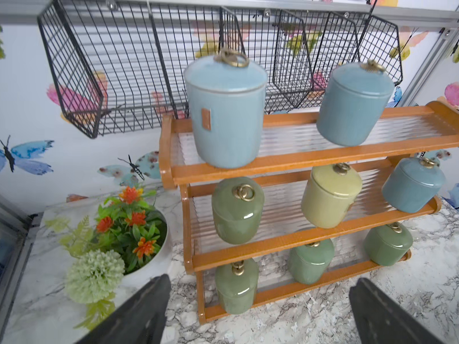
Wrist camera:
A stop to keep the sage green canister @ 388,239 from being shoved away by the gripper should go on which side of the sage green canister @ 388,239, left or right, in the camera's view?
A) right
B) left
A)

Would a rightward sideways sweep of the gripper, in the camera's view, be the direction that could clip the blue jar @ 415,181?
A) yes
B) no
A)

Adding atmospheric haze in post, where far objects fade toward gray, which of the pale blue canister @ 226,81 or the blue jar would fade more toward gray?
A) the blue jar
B) the pale blue canister
A)

Going left to right through the image, is the cream-yellow canister @ 335,184 the first of the blue jar and the cream-yellow canister @ 335,184 you would count?
A) yes
B) no
A)

Along the image's horizontal, which way should someone push the sage green canister @ 388,239 to move it toward the pale blue canister @ 226,81, left or right?
A) left
B) right
A)

At a constant speed, which of the blue jar or the pale blue canister @ 226,81 would the camera reach sooner if heading straight for it?
A) the blue jar
B) the pale blue canister
B)

